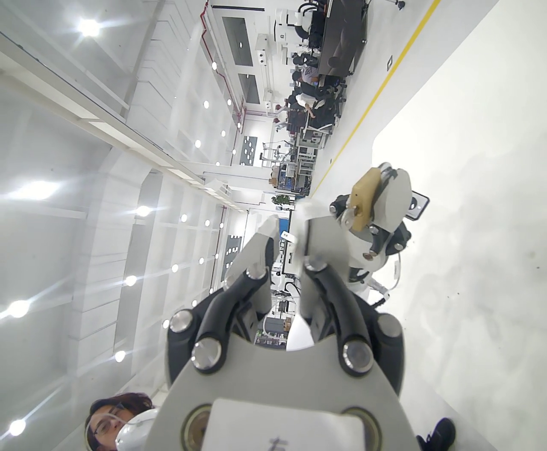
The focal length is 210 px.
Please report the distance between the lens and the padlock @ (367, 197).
6.7 inches
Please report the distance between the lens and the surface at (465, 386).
10.1 inches
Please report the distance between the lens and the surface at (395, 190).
6.9 inches
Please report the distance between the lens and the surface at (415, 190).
17.2 inches
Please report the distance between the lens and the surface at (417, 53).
65.6 inches
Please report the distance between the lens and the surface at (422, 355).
14.0 inches
